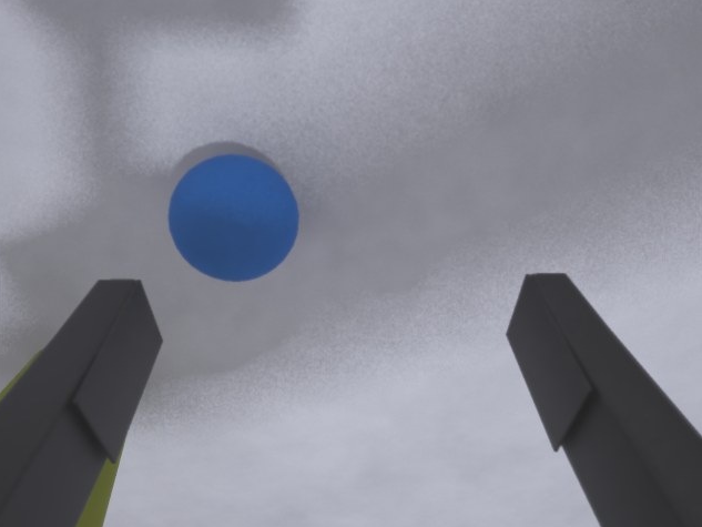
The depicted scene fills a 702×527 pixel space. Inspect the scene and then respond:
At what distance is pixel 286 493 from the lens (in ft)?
0.916

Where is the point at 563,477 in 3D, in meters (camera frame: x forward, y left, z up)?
(0.284, -0.135, -0.136)

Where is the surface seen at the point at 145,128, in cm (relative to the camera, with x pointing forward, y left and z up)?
(14.3, 6.6, 4.3)

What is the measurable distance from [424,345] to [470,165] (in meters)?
0.089

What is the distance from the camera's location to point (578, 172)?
0.159 m

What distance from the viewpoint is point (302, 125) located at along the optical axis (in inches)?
5.69

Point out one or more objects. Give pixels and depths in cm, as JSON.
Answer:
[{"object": "ball", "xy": [233, 218], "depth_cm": 12.1}]

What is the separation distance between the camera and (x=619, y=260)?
0.601 ft

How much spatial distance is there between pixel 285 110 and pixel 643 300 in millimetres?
173

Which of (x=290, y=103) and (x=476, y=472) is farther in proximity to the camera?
(x=476, y=472)

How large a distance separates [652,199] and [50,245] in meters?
0.226

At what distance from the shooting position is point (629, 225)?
0.569 feet

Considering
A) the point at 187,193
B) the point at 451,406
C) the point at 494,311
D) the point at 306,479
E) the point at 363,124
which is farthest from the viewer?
the point at 306,479

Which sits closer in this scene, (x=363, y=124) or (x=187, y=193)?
(x=187, y=193)

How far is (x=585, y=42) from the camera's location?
0.134 metres

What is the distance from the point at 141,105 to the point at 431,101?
91mm

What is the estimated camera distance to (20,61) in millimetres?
130

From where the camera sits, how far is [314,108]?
0.464 ft
